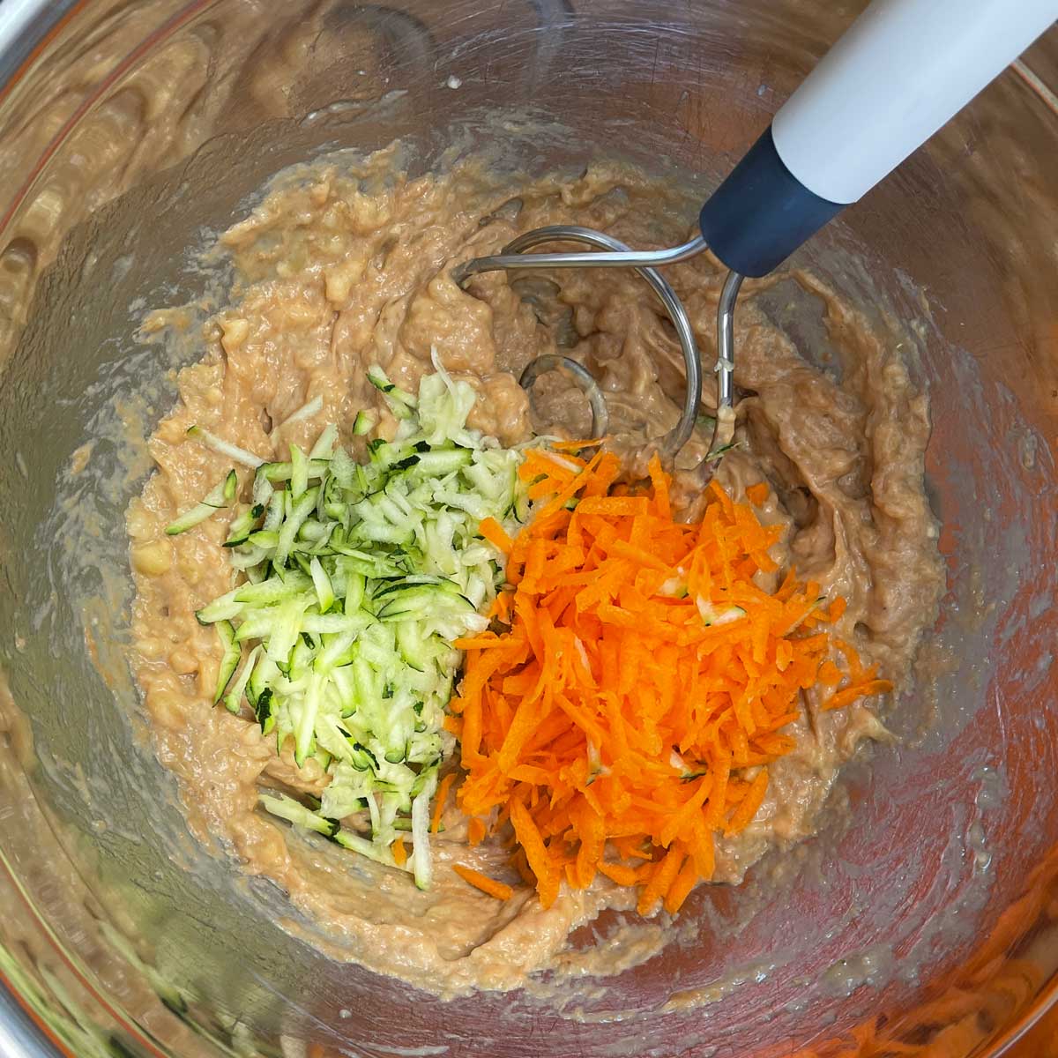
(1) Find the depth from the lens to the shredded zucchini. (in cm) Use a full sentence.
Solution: From the lens, the shredded zucchini is about 28.2 cm away.
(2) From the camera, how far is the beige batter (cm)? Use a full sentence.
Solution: The camera is separated from the beige batter by 28.9 cm.
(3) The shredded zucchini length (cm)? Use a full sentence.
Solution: Measured end to end, the shredded zucchini is approximately 9.6 cm.
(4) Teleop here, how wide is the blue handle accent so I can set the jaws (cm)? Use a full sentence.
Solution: The span of the blue handle accent from edge to edge is 1.9 cm.
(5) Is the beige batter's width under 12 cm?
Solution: no
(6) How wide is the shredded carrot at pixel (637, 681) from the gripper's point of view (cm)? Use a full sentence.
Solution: The width across the shredded carrot at pixel (637, 681) works out to 8.5 cm.
